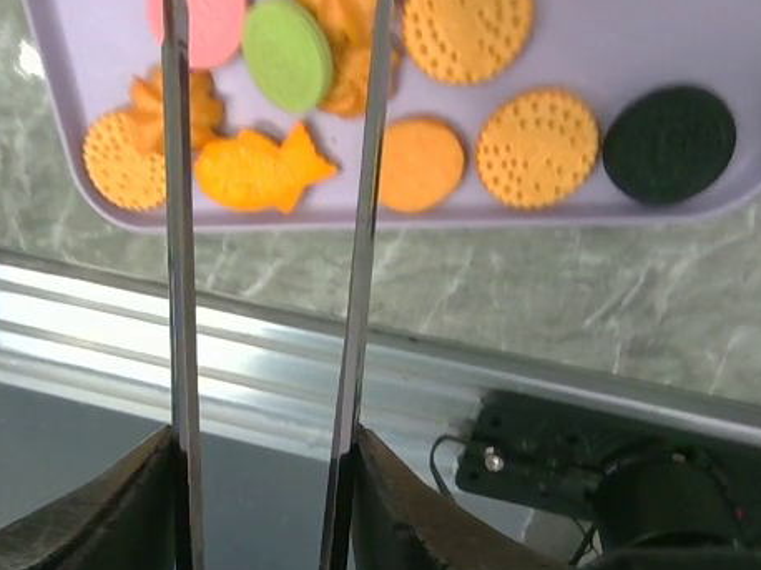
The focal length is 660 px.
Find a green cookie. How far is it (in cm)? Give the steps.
Location: (284, 42)
Opposite edges: (260, 2), (313, 107)
Apparent size = √((313 - 260)² + (107 - 2)²) = 118 px
Physical size ≈ 4.4 cm
Distance from the camera = focal length × physical size / apparent size = 660 × 4.4 / 118 = 24.6 cm
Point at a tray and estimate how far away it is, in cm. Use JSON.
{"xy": [620, 32], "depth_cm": 24.6}
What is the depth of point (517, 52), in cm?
24.8
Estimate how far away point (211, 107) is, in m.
0.289
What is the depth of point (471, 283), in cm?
31.9
